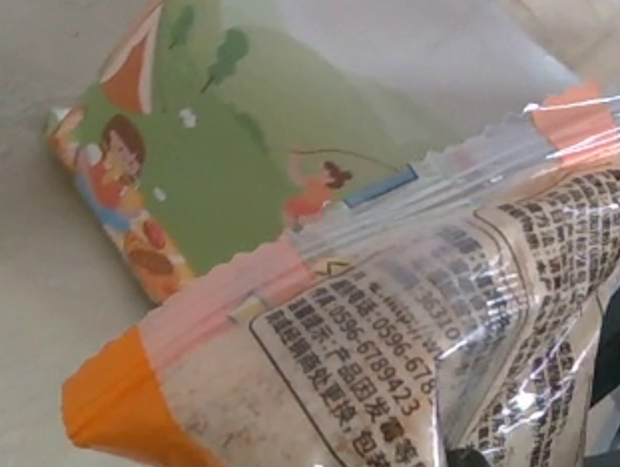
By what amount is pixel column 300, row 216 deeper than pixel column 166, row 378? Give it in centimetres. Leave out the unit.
23.8
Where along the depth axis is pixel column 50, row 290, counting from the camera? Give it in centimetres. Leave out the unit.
39.7
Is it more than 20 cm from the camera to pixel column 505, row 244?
No.
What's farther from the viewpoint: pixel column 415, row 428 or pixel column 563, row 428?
pixel column 563, row 428
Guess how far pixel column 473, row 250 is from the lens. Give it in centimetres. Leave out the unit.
8.5
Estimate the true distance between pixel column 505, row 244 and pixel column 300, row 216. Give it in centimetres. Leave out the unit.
23.5
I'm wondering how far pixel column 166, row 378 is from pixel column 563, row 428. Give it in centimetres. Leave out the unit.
5.4
